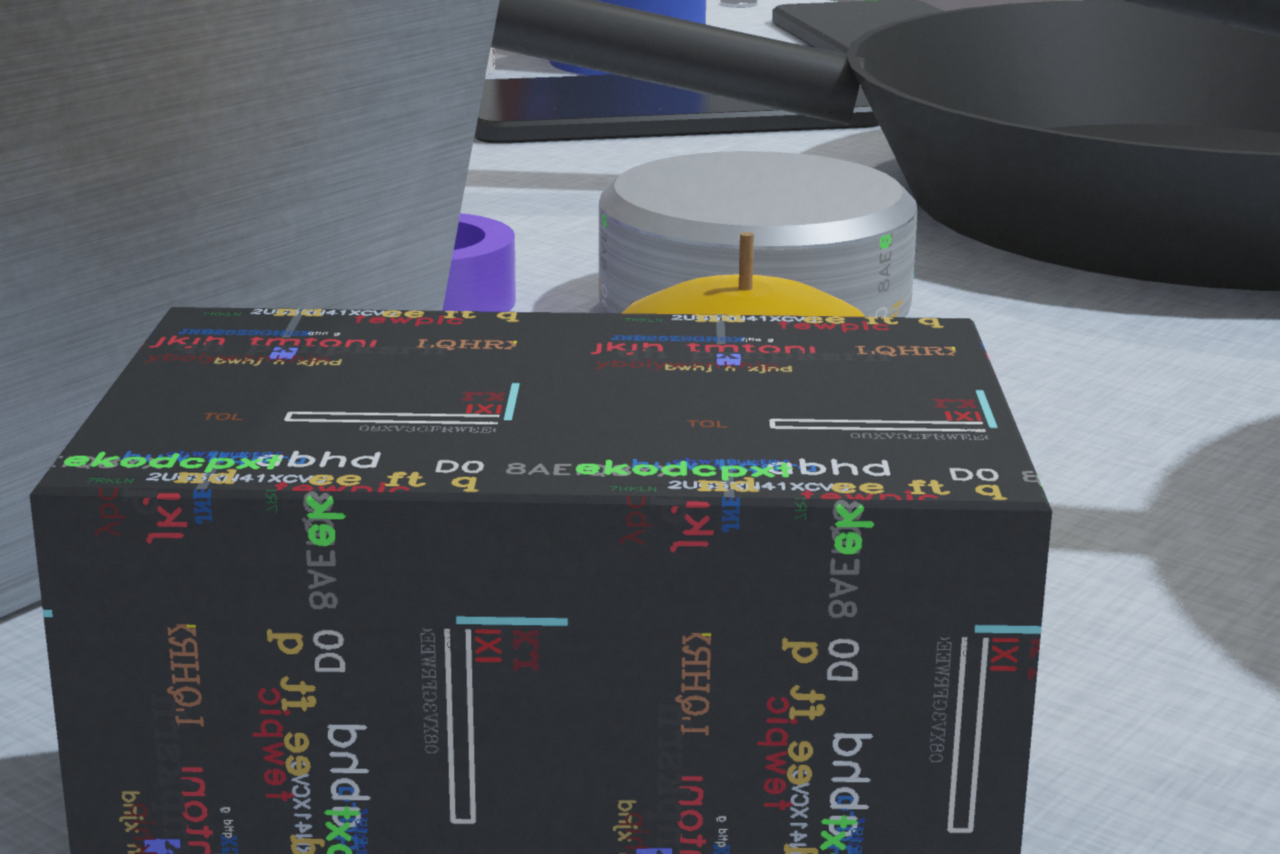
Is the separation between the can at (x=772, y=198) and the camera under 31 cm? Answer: nope
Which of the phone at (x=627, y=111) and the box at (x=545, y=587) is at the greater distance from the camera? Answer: the phone
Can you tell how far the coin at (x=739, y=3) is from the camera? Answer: about 98.6 cm
